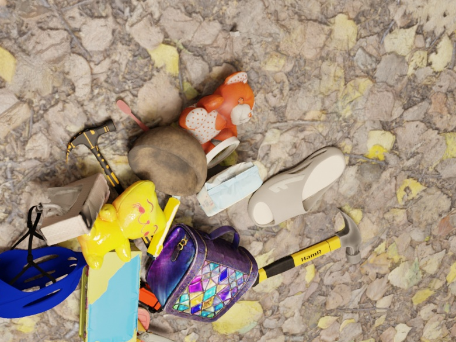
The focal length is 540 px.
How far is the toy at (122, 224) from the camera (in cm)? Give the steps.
Endpoints: (82, 252), (160, 206)
True size: about 18.4 cm
Size in the image = sqrt((160 - 82)^2 + (252 - 206)^2) = 91 px
Distance from the camera = focal length * true size / size in the image = 540 * 18.4 / 91 = 109.2 cm
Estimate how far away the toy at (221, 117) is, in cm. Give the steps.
Endpoints: (179, 126), (247, 74)
True size: about 17.4 cm
Size in the image = sqrt((247 - 179)^2 + (126 - 74)^2) = 86 px
Distance from the camera = focal length * true size / size in the image = 540 * 17.4 / 86 = 109.3 cm
